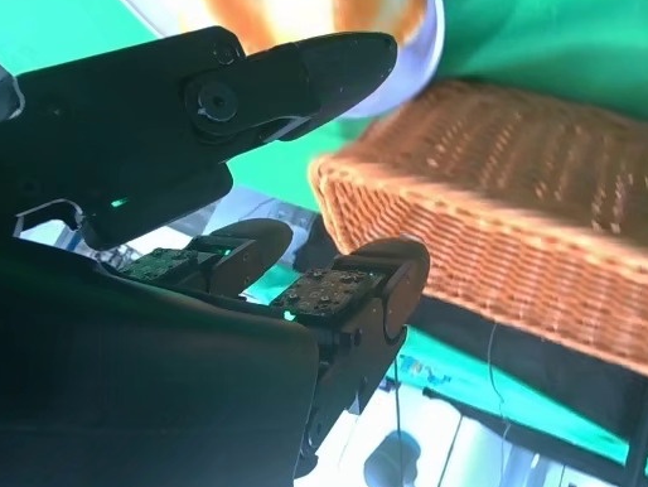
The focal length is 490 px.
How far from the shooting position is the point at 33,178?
6.5 cm

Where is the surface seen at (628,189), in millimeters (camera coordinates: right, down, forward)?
(137, -24, 218)

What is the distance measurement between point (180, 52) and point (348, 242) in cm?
30.5

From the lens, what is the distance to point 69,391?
51mm

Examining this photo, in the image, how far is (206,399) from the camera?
0.202 ft

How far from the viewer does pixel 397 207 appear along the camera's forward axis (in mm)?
361

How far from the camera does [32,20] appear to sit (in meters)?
0.414

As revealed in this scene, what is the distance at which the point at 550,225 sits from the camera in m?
0.204

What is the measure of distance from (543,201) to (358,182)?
8.5 centimetres

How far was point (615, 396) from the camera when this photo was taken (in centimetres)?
73.7

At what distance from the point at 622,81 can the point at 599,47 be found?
26mm

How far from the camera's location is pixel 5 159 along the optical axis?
62 mm

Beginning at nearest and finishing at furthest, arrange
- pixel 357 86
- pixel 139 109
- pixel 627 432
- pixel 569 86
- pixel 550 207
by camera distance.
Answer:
pixel 139 109, pixel 357 86, pixel 550 207, pixel 569 86, pixel 627 432

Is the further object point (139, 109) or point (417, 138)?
point (417, 138)

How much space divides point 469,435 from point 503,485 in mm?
301

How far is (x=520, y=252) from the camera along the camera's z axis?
35.8 centimetres

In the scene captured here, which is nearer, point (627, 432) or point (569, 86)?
point (569, 86)

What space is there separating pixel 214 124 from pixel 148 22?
0.278m

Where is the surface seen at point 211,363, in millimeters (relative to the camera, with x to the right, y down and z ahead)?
(-14, 15, 62)

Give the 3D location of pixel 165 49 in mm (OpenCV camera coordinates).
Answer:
(-25, -31, 76)

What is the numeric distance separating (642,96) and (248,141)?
0.224m

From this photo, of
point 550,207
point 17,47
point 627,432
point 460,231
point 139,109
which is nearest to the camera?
point 139,109

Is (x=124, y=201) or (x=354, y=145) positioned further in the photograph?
(x=354, y=145)
